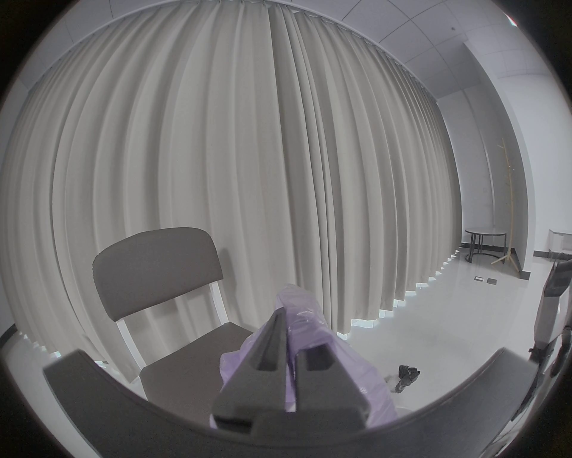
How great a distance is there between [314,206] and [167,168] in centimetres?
63.5

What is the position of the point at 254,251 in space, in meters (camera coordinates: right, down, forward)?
(-0.132, 0.089, 0.634)

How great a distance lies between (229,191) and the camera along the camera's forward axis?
22.44 inches

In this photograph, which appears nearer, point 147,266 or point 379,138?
point 147,266

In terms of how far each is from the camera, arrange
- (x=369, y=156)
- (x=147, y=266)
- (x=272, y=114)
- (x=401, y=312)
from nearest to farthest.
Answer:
1. (x=147, y=266)
2. (x=272, y=114)
3. (x=369, y=156)
4. (x=401, y=312)

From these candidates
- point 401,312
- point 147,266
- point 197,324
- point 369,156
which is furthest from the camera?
point 401,312

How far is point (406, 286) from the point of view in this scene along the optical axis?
3.719 feet

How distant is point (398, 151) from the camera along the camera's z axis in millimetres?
947

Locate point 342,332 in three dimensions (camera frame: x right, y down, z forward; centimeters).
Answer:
(36.3, 66.4, 85.3)

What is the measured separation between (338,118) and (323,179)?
43.5cm

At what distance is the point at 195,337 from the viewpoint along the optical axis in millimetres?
578

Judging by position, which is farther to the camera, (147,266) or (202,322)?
(202,322)

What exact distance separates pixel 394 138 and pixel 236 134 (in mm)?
1168

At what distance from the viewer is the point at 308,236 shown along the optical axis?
0.697m

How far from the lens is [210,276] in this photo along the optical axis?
1.617ft

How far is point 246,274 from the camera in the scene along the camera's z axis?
0.603m

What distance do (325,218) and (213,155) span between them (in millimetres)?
580

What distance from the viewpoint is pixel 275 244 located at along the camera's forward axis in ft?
2.174

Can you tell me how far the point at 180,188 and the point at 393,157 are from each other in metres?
1.372

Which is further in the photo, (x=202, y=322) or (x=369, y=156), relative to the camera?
(x=369, y=156)

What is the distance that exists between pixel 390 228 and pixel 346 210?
0.421 meters

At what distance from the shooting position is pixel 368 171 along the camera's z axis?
841 mm

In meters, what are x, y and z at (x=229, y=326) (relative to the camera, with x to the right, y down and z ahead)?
(-0.206, 0.352, 0.488)
